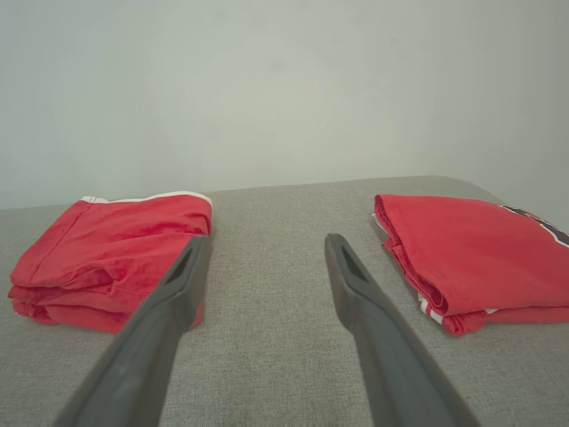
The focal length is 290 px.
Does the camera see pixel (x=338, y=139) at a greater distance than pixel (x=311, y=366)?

yes

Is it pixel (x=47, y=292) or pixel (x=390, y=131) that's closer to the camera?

Looks like pixel (x=47, y=292).

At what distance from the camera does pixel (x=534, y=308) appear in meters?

It's 0.23 m away.

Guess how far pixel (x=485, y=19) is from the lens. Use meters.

Roughly 0.53 m.

